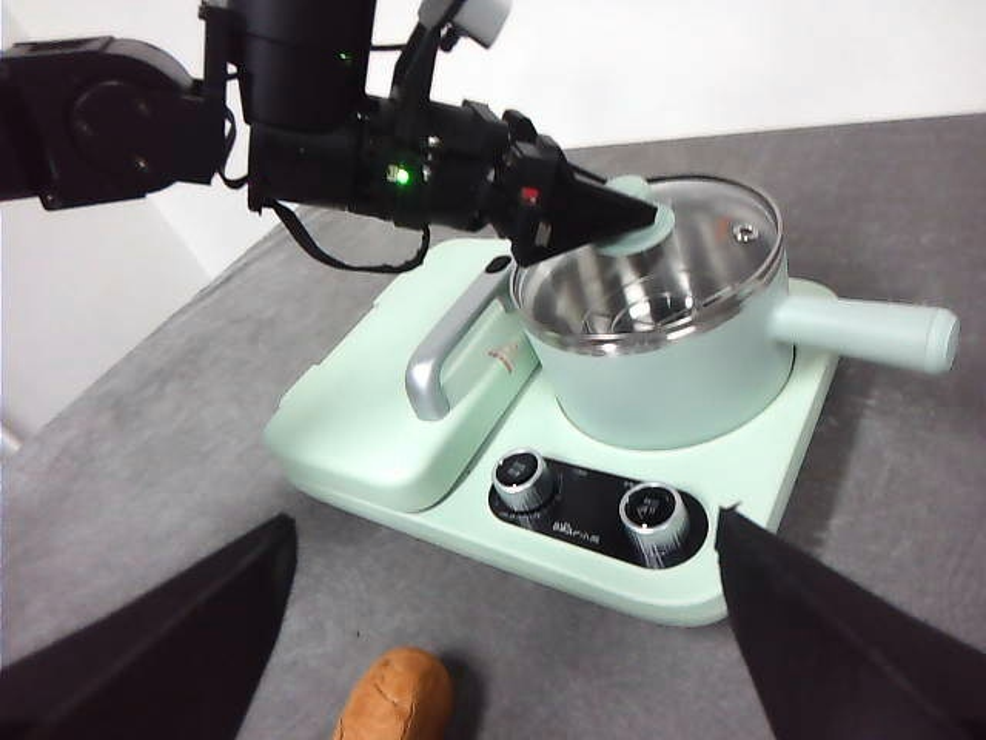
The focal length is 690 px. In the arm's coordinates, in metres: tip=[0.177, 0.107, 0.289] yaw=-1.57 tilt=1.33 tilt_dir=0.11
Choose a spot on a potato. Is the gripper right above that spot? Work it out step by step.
Potato: at (393, 696)
Spot straight below the gripper: below the image
Offset right in the image: about -0.150 m
Offset up in the image: about 0.109 m
Image right, in the arm's axes = (cos(yaw), sin(yaw)) = (cos(-1.57), sin(-1.57)) = (0.001, -1.000)
Image up, in the arm's axes = (-sin(yaw), cos(yaw)) = (1.000, 0.001)
Move = offset right * image right + offset up * image up = -0.150 * (0.001, -1.000) + 0.109 * (1.000, 0.001) = (0.109, 0.150) m
Goal = tip + move = (0.177, 0.107) + (0.109, 0.150) = (0.286, 0.257) m
Distance to move = sqrt(0.109^2 + 0.150^2) = 0.185 m
Lined up (within 0.02 m)? 0.185 >= 0.02, so no
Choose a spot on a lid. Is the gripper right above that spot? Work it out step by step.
Lid: at (680, 232)
Spot straight below the gripper: below the image
Offset right in the image: about 0.063 m
Offset up in the image: about 0.280 m
Image right, in the arm's axes = (cos(yaw), sin(yaw)) = (cos(-1.57), sin(-1.57)) = (0.001, -1.000)
Image up, in the arm's axes = (-sin(yaw), cos(yaw)) = (1.000, 0.001)
Move = offset right * image right + offset up * image up = 0.063 * (0.001, -1.000) + 0.280 * (1.000, 0.001) = (0.280, -0.063) m
Goal = tip + move = (0.177, 0.107) + (0.280, -0.063) = (0.457, 0.044) m
Distance to move = sqrt(0.280^2 + (-0.063)^2) = 0.287 m
Lined up (within 0.02 m)? 0.287 >= 0.02, so no
